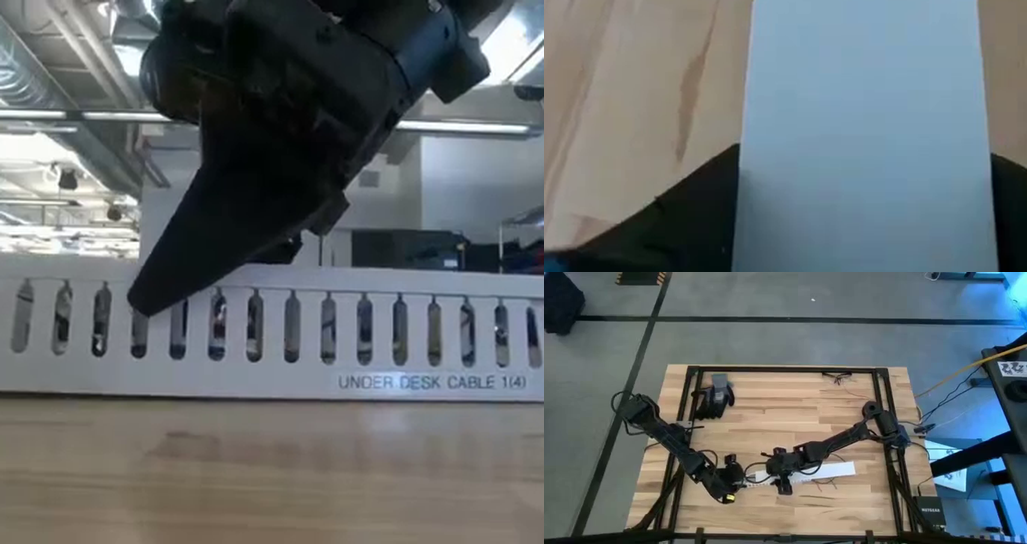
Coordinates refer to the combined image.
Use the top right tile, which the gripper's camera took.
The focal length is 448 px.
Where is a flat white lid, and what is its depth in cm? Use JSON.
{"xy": [862, 54], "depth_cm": 8.9}
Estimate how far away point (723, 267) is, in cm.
8.7
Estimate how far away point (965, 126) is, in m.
0.08
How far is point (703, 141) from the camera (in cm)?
14.0
